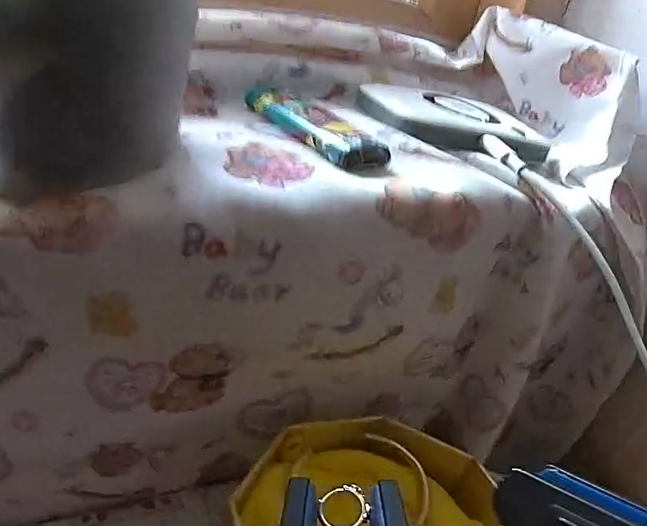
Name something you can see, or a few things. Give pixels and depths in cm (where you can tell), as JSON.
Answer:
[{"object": "blurred dark tub", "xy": [69, 49], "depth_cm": 11.3}, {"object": "small dark tube", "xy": [320, 125], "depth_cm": 18.8}, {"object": "thin gold ring", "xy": [344, 509]}, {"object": "thin gold bangle", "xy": [420, 473]}]

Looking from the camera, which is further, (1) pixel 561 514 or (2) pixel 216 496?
(2) pixel 216 496

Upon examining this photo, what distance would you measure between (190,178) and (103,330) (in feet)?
0.18

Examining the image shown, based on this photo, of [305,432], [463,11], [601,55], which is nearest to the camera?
[305,432]

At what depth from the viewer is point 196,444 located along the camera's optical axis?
195 mm

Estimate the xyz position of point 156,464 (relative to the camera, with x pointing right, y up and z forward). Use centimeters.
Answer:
(-7.3, -8.3, 18.9)

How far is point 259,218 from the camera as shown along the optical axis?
14.7 centimetres

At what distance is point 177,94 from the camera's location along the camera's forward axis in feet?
0.50

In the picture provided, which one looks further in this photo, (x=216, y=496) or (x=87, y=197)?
(x=216, y=496)

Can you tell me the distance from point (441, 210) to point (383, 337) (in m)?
0.06

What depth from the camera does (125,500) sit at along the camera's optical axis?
0.631ft

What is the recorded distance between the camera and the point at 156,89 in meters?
0.14

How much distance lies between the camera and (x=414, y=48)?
270mm

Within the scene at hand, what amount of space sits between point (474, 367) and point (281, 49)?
0.19 meters

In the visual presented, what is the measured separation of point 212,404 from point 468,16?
30.7 cm

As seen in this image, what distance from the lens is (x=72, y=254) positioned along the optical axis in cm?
12.3

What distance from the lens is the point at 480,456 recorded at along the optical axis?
262mm

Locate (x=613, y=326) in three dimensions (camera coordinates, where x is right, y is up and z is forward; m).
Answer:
(0.187, -0.033, 0.276)
